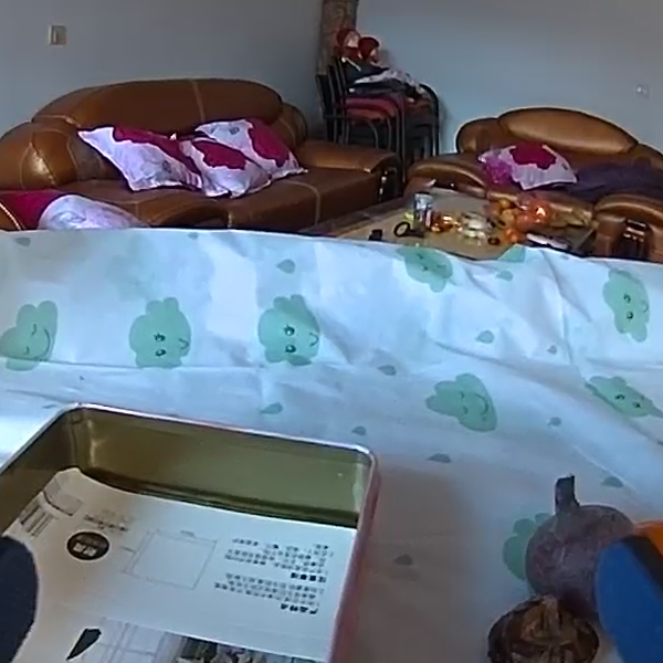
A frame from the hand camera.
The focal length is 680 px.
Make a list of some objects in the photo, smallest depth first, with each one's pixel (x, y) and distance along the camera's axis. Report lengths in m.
purple beet: [562, 555], 0.241 m
pink and white pillow: [145, 159], 2.440 m
pink and white pillow: [223, 169], 2.797 m
pink and white pillow: [255, 140], 3.171 m
pink and white pillow: [522, 165], 3.459 m

